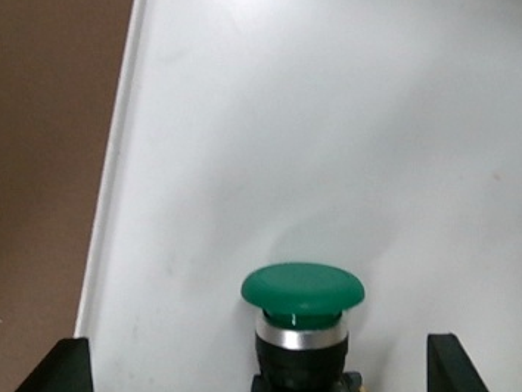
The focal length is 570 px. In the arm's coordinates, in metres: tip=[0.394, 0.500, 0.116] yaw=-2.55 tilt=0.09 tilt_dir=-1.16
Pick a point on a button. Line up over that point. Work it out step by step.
Button: at (301, 370)
Where the gripper would land: (259, 341)
Offset right in the image ~ 0.012 m
Offset up in the image ~ -0.008 m
Image right, in the arm's axes = (cos(yaw), sin(yaw)) = (cos(-2.55), sin(-2.55)) = (-0.830, -0.558)
Image up, in the arm's axes = (-sin(yaw), cos(yaw)) = (0.558, -0.830)
Move = offset right * image right + offset up * image up = 0.012 * (-0.830, -0.558) + (-0.008) * (0.558, -0.830) = (-0.014, 0.000) m
Goal = tip + move = (0.394, 0.500) + (-0.014, 0.000) = (0.380, 0.500) m
Length of the move = sqrt((-0.014)**2 + 0.000**2) = 0.014 m
Already lined up (within 0.02 m)? 0.014 < 0.02, so yes
